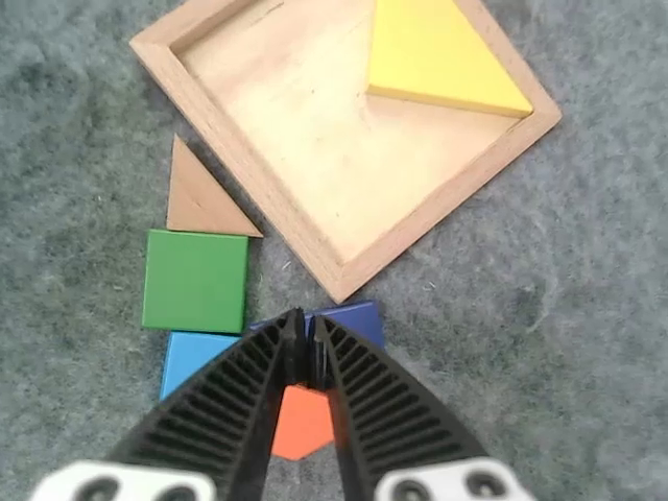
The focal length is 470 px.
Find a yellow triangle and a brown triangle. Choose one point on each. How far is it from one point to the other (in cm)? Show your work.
Yellow triangle: pixel (438, 57), depth ≈ 19.9 cm
Brown triangle: pixel (204, 199), depth ≈ 18.3 cm
Gap in the image plane ≈ 11.2 cm
Depth gap = 19.9 - 18.3 = 1.6 cm
Total distance = sqrt(gap in the image plane^2 + depth gap^2) = sqrt(11.2^2 + 1.6^2) = 11.3 cm
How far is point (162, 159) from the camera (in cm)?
18.9
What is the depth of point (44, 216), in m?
0.18
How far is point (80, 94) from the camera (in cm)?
18.7
